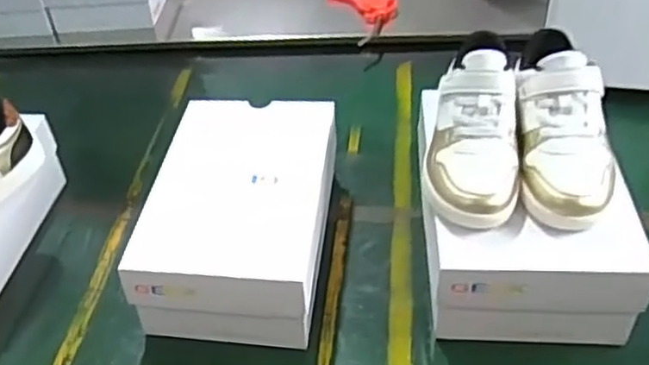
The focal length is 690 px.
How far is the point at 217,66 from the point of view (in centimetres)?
117.1

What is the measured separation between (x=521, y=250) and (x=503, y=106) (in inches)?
5.79

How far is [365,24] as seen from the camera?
1.22 m

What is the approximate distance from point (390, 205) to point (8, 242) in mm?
479

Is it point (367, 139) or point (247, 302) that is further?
point (367, 139)

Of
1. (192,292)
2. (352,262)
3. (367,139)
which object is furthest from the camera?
(367,139)

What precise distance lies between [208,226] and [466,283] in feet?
0.86

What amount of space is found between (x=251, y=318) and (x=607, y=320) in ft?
1.12

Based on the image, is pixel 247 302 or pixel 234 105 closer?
pixel 247 302

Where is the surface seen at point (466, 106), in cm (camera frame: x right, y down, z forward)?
(14.0, -7.5, 72.6)

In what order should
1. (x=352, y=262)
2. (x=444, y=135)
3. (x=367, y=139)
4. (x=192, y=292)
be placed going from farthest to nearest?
(x=367, y=139) > (x=352, y=262) > (x=444, y=135) > (x=192, y=292)

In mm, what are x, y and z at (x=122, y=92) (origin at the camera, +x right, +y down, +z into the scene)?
(-383, -170, 1278)

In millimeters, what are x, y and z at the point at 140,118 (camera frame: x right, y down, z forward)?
(-353, -122, 1288)

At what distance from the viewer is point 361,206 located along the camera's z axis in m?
0.89

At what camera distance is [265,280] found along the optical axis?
25.66 inches

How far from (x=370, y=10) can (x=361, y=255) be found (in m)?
0.55

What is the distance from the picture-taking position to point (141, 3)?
1207mm

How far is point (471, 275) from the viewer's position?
2.169 ft

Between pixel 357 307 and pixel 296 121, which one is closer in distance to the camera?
pixel 357 307

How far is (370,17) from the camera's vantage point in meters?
1.21

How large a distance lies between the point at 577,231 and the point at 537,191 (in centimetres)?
5.1

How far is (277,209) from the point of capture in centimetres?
72.9

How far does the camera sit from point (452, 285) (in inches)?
26.25
